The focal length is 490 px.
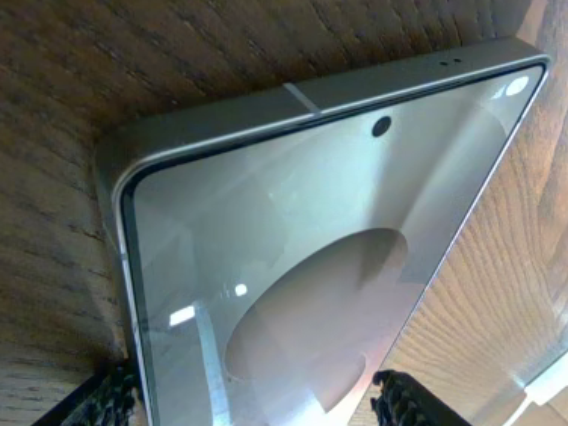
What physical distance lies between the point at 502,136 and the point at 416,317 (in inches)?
3.99

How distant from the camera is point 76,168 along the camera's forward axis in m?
0.061

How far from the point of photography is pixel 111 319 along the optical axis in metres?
0.084

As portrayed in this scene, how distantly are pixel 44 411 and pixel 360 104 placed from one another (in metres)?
0.080

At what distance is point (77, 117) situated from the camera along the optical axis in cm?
5.6

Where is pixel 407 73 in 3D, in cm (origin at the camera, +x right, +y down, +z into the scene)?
(1.8, -2.1, 7.6)

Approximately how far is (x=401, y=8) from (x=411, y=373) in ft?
0.663

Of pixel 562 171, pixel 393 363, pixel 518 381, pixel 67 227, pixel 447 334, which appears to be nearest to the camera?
pixel 67 227

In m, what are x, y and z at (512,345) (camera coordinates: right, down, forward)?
(0.167, 0.097, 0.364)

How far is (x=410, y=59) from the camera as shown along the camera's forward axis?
0.261 feet

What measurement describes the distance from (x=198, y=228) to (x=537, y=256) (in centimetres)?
20.3

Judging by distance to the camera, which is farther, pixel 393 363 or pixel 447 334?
pixel 447 334

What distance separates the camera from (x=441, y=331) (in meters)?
0.218

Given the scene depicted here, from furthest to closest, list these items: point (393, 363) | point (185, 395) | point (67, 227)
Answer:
1. point (393, 363)
2. point (185, 395)
3. point (67, 227)

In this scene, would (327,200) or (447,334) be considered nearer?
(327,200)

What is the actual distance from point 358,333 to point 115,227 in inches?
3.36

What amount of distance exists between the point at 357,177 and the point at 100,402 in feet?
0.191

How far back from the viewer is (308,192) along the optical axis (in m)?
0.075

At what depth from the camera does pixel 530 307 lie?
0.994ft

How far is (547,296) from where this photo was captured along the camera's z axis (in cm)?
30.8

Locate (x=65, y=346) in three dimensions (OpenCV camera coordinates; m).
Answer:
(-0.037, 0.023, 0.081)

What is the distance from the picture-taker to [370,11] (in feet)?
0.237

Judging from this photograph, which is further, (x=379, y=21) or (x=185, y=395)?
(x=185, y=395)
